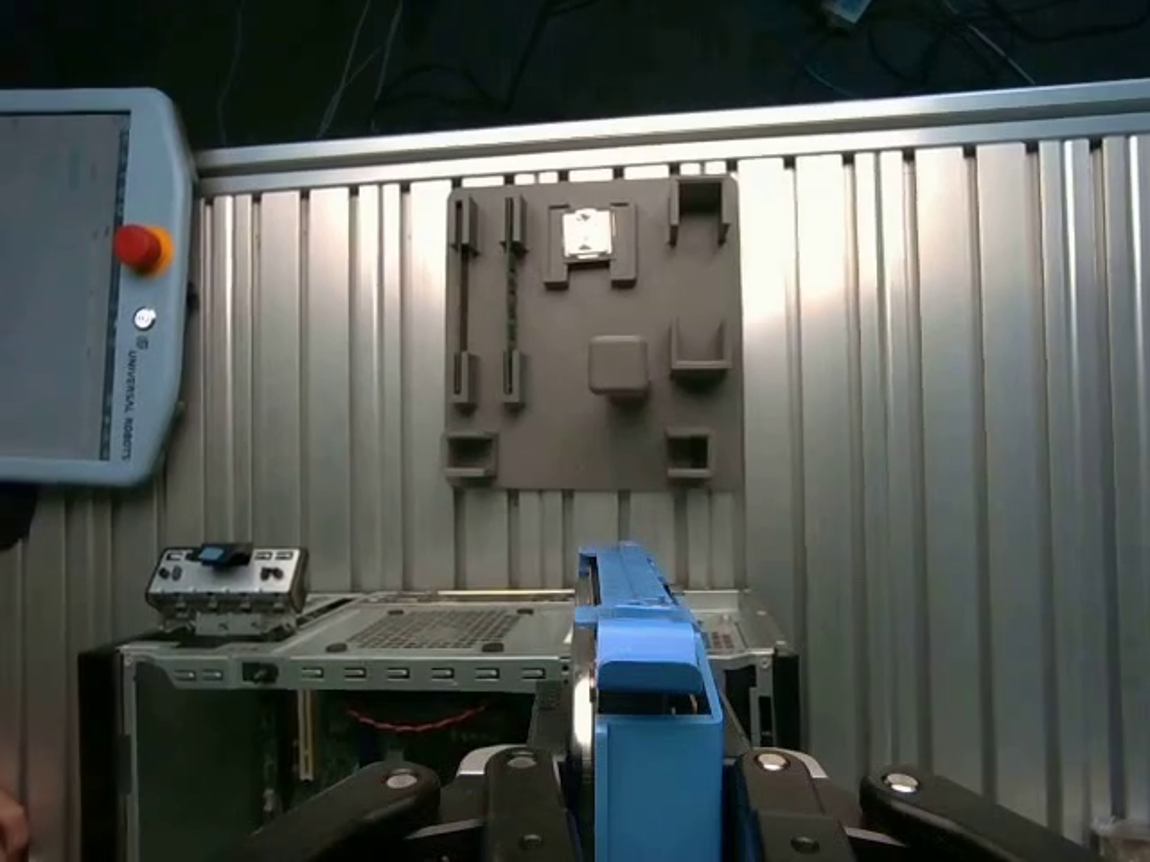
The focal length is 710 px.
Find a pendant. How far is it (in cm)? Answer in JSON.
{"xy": [72, 290], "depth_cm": 52.6}
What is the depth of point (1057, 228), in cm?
46.9
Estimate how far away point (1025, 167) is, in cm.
47.4
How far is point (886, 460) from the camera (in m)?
0.478
